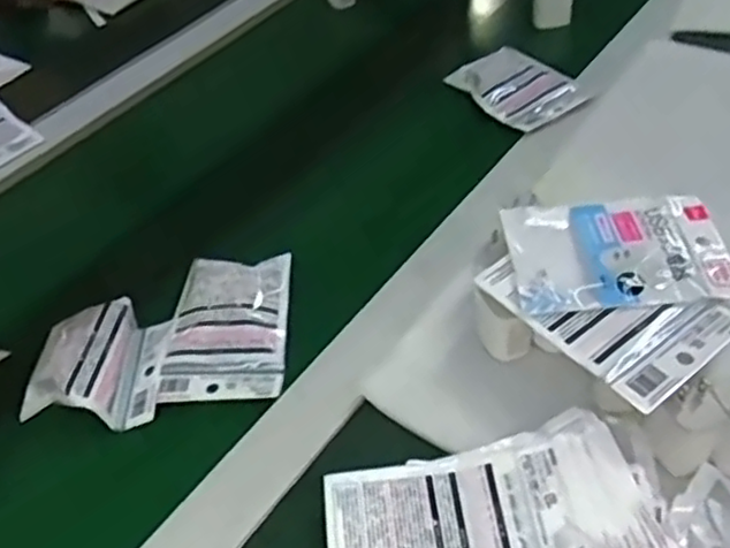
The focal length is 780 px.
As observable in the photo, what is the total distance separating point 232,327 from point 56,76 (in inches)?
28.28

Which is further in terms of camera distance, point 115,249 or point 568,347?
point 115,249

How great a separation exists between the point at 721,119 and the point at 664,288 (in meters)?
0.50

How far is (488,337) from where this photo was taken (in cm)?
54.4

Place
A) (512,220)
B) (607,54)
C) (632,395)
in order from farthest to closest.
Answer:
(607,54) → (512,220) → (632,395)

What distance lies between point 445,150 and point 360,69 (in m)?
0.19

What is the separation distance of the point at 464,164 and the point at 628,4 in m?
0.32

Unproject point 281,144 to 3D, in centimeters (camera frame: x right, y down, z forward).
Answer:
(-11.7, -18.2, 109.7)

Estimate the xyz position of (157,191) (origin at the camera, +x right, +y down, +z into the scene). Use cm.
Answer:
(-29.6, -11.7, 110.9)

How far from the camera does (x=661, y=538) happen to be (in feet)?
1.39

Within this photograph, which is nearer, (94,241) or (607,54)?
(94,241)

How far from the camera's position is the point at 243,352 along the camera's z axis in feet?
1.88

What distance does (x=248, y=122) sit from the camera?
1094mm

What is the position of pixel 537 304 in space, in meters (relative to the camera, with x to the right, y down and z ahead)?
(0.107, 0.019, 0.485)

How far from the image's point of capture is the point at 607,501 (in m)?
0.43

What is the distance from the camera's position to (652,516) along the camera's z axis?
0.43m

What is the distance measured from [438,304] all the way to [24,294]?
467 millimetres

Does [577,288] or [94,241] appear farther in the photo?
[94,241]

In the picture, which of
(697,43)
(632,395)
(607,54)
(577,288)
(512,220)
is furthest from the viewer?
(607,54)

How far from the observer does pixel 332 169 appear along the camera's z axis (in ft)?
3.47

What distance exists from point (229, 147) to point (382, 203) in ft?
0.85

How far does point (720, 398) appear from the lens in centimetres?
45.8

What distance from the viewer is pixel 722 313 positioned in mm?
471
